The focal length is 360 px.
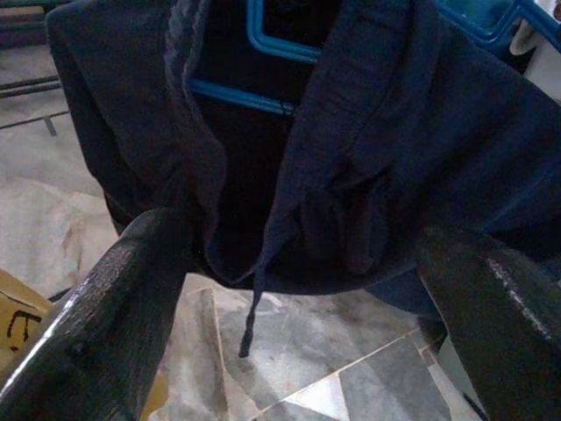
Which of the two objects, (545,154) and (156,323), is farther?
(545,154)

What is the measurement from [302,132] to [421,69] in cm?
6.5

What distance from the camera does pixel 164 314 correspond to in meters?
0.078

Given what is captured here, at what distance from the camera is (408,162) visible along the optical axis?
19.5cm

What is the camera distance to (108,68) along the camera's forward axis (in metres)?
0.213

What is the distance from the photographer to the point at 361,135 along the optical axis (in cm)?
18.8

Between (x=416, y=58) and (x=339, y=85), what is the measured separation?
0.121 ft

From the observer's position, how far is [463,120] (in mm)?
177

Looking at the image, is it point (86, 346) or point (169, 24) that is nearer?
point (86, 346)

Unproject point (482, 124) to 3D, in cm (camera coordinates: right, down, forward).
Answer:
(10.1, -4.3, 17.8)

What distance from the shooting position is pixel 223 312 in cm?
81.5

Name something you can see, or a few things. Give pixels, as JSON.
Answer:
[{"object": "drawstring", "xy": [257, 297]}]

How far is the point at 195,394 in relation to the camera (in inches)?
28.17

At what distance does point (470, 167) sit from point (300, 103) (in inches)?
3.89

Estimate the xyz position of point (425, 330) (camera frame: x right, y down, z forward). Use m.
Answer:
(0.354, 0.300, 0.874)

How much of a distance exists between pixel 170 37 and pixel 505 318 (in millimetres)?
192

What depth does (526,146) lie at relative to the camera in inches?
6.93

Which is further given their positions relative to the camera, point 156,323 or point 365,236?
point 365,236
